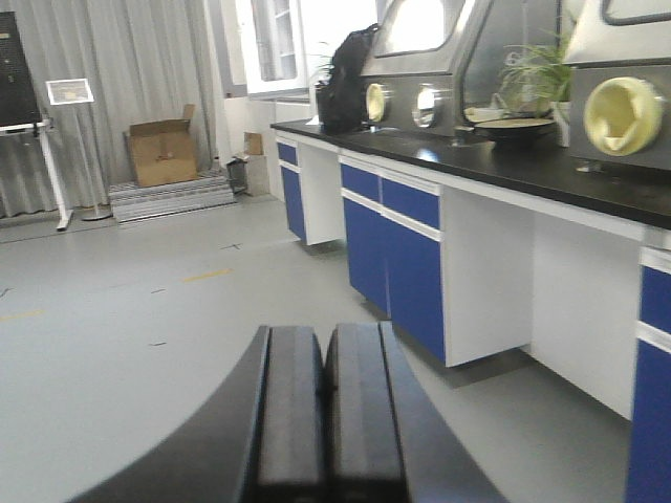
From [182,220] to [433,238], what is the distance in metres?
2.919

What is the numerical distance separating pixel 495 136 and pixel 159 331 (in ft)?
5.237

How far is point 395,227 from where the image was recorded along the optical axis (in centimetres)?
180.9

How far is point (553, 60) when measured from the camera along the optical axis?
4.977 ft

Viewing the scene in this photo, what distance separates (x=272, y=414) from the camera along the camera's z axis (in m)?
0.089

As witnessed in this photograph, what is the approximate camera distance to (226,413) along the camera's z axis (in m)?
0.088

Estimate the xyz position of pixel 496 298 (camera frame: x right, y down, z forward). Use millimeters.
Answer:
(546, 221, 1647)

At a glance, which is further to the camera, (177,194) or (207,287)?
(177,194)

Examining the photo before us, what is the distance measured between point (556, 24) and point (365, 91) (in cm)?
83.7

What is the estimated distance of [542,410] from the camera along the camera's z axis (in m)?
1.534

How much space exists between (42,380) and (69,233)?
7.710 ft

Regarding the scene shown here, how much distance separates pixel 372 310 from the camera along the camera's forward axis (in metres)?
2.258

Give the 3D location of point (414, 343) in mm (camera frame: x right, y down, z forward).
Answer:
(345, 438, 1974)

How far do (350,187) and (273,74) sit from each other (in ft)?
4.276

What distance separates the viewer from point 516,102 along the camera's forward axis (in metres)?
1.748

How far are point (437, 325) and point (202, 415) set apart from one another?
1.647 meters

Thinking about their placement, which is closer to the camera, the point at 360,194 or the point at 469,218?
the point at 469,218

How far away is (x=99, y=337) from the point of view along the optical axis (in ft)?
7.401

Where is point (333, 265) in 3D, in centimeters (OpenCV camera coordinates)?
(5.4, 20.4, 283.0)

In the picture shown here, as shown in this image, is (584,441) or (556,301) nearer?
(584,441)

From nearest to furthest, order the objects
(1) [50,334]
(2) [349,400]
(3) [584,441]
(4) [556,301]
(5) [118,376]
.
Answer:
(2) [349,400] < (3) [584,441] < (4) [556,301] < (5) [118,376] < (1) [50,334]

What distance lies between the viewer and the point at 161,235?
3.752m

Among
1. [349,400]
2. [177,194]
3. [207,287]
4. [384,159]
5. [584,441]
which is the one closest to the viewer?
[349,400]
